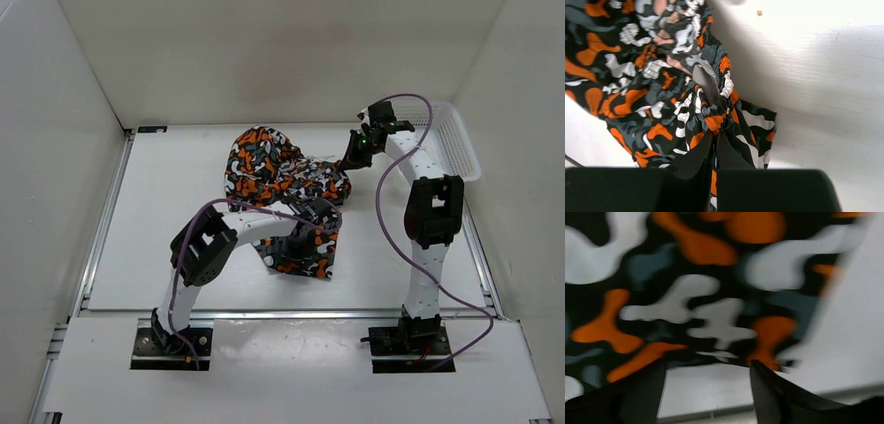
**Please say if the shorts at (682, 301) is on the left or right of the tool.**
left

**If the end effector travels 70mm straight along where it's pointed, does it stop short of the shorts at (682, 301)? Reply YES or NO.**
NO

